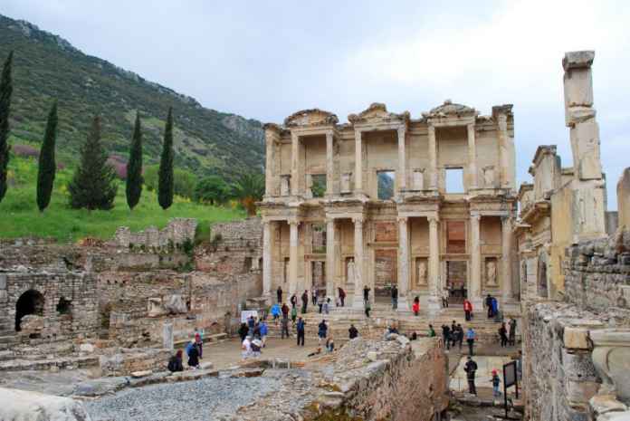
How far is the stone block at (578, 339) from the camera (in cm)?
528.9
